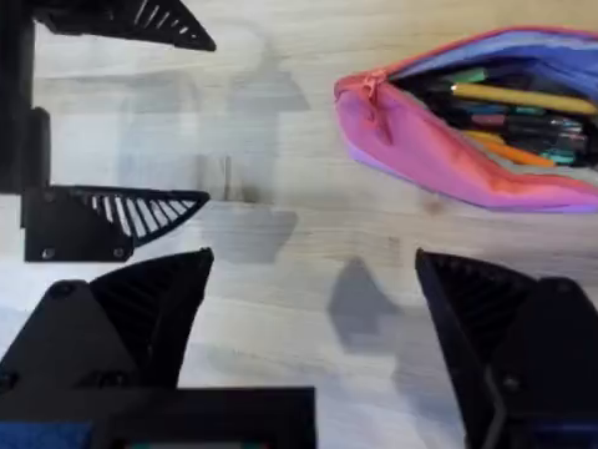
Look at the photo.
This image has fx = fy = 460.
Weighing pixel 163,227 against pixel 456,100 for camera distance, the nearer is pixel 163,227.
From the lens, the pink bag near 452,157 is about 30.0 centimetres away.
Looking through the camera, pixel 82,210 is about 25.1 centimetres away.
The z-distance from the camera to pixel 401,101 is 30.2 centimetres.
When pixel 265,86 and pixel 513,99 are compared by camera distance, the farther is pixel 265,86.
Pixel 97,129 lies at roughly 51.7 centimetres from the camera.
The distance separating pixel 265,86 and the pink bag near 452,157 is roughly 21.9 centimetres.
